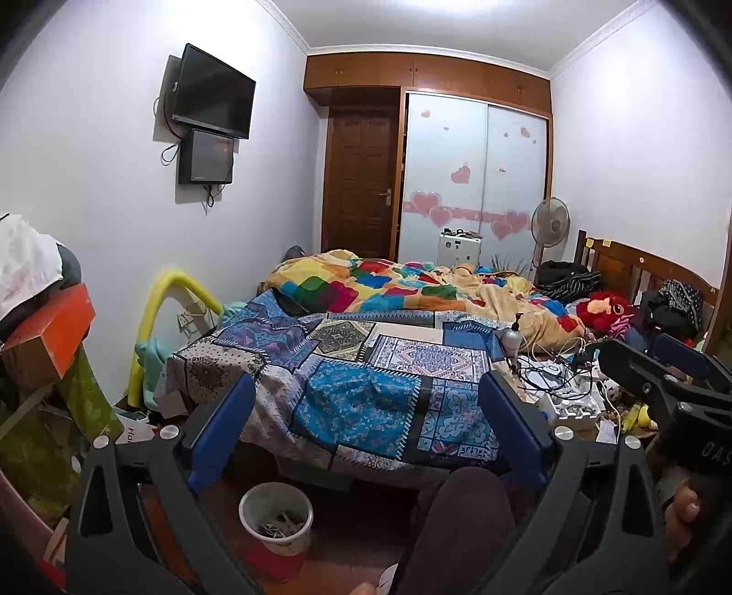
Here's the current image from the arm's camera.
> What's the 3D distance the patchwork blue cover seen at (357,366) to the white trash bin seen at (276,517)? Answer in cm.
Around 54 centimetres, point to point.
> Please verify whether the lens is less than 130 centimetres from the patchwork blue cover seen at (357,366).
Yep
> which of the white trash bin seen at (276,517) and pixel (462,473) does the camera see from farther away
The more distant is the white trash bin seen at (276,517).
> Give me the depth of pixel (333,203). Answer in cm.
Looks like 321 centimetres.
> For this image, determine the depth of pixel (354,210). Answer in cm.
I'd estimate 319 centimetres.
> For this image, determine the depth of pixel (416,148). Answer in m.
Estimated at 2.32 metres.
